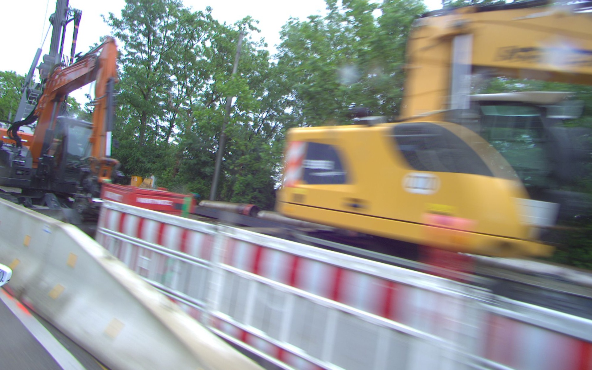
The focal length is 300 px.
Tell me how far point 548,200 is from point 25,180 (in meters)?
9.96

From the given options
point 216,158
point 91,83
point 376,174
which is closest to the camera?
point 376,174

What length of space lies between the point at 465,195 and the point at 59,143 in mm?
9554

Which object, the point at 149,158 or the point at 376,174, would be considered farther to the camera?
the point at 149,158

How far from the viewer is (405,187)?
2.88m

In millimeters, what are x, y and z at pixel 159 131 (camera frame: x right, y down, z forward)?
(-13212, -5726, 29243)

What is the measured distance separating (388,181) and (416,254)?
1059mm

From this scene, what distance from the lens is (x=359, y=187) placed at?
126 inches

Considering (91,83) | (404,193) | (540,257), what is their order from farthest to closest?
1. (91,83)
2. (540,257)
3. (404,193)

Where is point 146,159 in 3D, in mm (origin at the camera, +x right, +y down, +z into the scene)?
(-10277, -2210, 20715)

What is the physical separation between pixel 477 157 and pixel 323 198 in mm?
1565

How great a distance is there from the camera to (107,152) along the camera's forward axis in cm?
557

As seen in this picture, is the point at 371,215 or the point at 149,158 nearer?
the point at 371,215

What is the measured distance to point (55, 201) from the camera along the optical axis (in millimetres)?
7468

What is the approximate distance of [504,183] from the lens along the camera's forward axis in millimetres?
2589

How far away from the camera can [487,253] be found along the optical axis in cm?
250

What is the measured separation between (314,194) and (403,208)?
1.05 meters

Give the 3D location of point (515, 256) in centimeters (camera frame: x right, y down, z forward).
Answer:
(189, 53, 264)

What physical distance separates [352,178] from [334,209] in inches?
15.7

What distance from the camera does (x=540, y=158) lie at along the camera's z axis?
3.52 m

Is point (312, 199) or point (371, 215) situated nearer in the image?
point (371, 215)

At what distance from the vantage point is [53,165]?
762cm

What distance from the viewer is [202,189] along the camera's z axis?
54.3 ft
